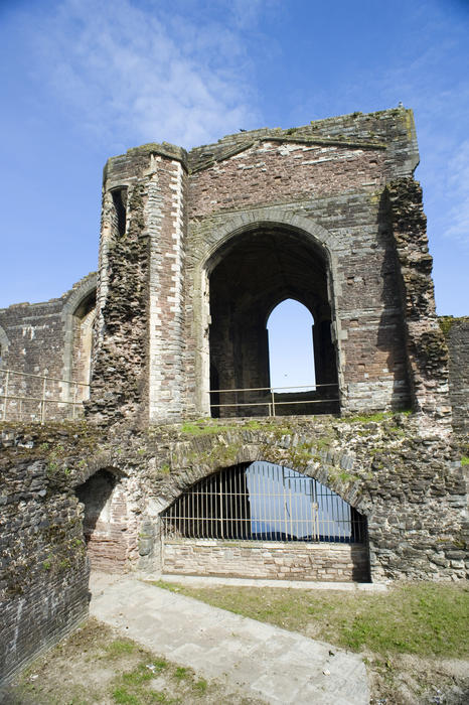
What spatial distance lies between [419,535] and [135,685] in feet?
19.6

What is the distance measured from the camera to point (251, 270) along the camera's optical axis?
16578mm

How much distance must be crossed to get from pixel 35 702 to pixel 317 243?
1047 centimetres

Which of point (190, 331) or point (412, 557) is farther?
point (190, 331)

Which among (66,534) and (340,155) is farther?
(340,155)

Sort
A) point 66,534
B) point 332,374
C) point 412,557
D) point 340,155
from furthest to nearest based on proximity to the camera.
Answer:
point 332,374, point 340,155, point 412,557, point 66,534

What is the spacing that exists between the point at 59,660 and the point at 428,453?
7485mm

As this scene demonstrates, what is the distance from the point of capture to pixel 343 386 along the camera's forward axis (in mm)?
10289

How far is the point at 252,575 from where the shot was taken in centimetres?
942

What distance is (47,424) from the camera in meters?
7.42

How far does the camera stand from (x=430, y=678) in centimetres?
530

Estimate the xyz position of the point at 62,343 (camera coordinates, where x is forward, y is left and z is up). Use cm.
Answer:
(1772, 723, 36)

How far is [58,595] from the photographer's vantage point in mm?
6586

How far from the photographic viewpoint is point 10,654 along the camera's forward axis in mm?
5555

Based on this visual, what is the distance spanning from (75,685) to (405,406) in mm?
7995

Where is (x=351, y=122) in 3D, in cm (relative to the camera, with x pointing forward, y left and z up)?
(1157, -323, 633)

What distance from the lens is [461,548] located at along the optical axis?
8.34 metres

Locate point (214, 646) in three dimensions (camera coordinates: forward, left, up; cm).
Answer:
(612, 29, -427)

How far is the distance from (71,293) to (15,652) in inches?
575

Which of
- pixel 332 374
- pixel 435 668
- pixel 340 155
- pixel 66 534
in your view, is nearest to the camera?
pixel 435 668

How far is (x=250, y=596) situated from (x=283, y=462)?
2726 mm

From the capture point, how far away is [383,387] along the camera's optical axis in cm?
1001

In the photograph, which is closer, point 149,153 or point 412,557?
point 412,557
